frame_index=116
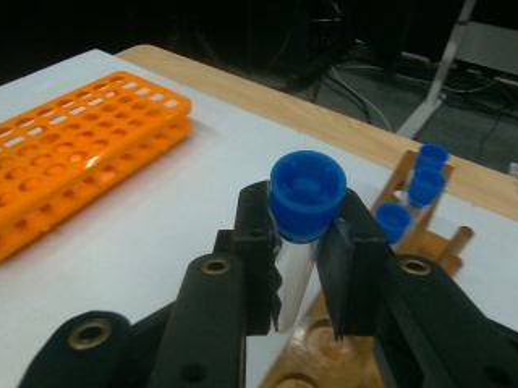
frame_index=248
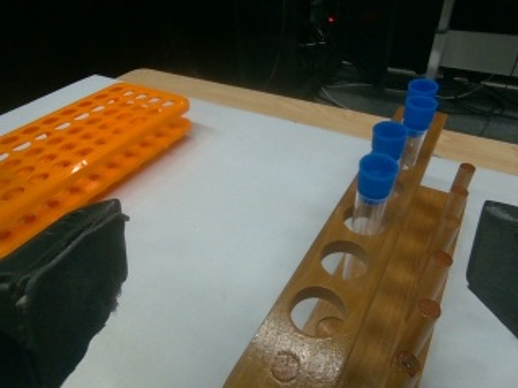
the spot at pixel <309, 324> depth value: 0.21 m
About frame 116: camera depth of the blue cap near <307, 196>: 0.08 m
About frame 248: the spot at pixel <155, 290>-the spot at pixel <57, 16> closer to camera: the spot at pixel <155, 290>
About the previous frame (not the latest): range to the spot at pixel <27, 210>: 0.28 m
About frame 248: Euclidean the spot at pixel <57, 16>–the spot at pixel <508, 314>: 1.43 m
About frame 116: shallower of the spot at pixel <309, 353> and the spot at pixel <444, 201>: the spot at pixel <309, 353>
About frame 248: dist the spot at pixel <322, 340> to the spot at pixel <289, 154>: 0.27 m
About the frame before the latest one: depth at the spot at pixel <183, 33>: 1.53 m
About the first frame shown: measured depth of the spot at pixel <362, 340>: 0.16 m
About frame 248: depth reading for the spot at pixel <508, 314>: 0.08 m
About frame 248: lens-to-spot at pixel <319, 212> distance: 0.31 m
